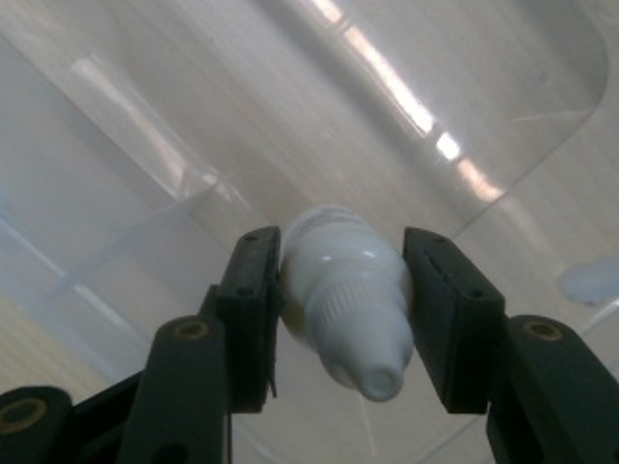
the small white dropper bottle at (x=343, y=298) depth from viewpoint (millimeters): 78
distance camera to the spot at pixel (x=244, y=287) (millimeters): 78
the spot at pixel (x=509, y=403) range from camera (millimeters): 68
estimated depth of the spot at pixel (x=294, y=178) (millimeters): 184
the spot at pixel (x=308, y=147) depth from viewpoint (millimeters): 181
